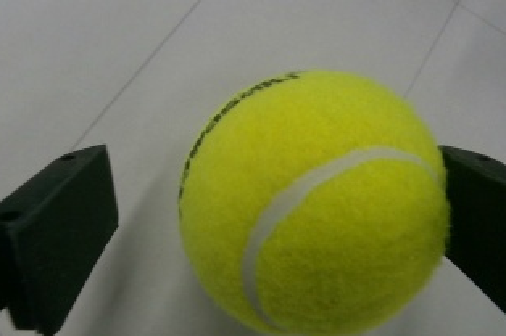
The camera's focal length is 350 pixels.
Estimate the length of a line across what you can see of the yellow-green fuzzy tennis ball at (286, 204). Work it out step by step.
Actual span ≈ 5.7 cm
Edge pixels: (179, 204), (447, 204)
Span in pixels = 447 - 179 = 268 px
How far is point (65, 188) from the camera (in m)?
0.071
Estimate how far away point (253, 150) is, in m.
0.066
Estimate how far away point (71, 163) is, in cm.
7.9
